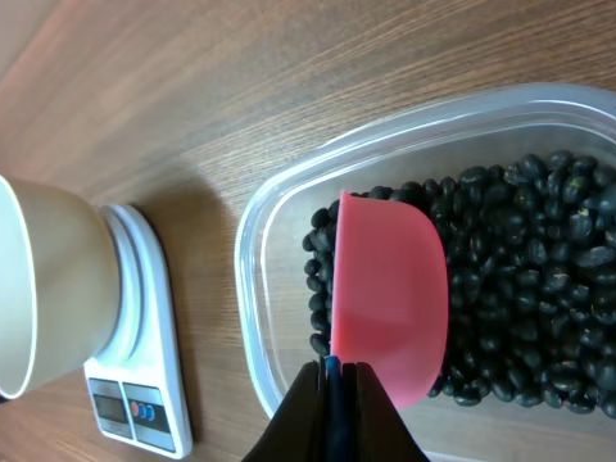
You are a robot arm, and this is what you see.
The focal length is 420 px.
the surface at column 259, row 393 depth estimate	17.7 cm
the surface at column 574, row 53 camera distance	15.7 cm
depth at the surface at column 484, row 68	18.1 cm
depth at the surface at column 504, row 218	14.6 cm
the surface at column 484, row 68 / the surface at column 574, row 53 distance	3.6 cm
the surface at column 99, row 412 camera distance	42.4 cm
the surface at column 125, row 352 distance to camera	34.9 cm
